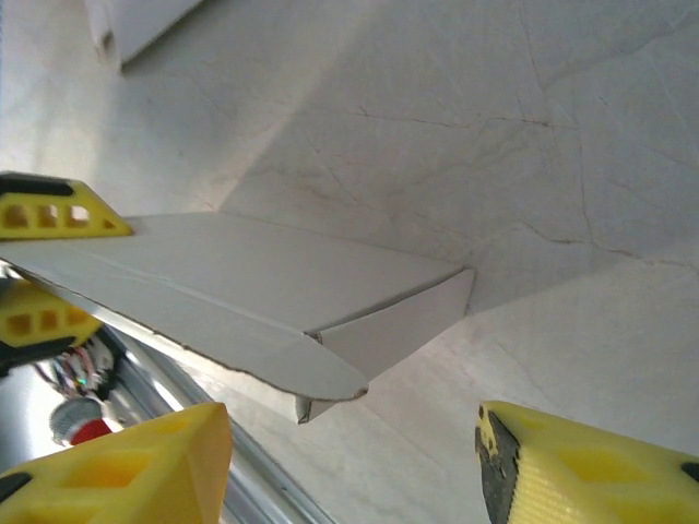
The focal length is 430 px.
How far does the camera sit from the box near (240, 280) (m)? 0.16 metres
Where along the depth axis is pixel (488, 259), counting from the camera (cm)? 21 centimetres
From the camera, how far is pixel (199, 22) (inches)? 12 inches
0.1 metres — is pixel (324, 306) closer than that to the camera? no
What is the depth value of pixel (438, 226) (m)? 0.23 metres
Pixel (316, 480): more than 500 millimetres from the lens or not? no
